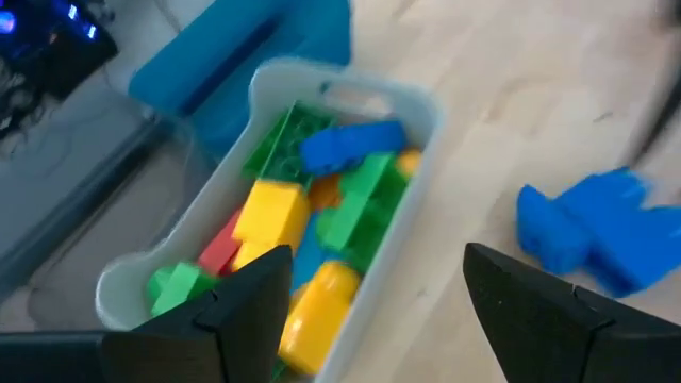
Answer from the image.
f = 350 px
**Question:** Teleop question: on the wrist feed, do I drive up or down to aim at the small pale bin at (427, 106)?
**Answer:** Up

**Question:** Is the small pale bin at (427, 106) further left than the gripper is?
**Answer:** No

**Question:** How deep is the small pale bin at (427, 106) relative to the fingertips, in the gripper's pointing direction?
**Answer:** 112 millimeters

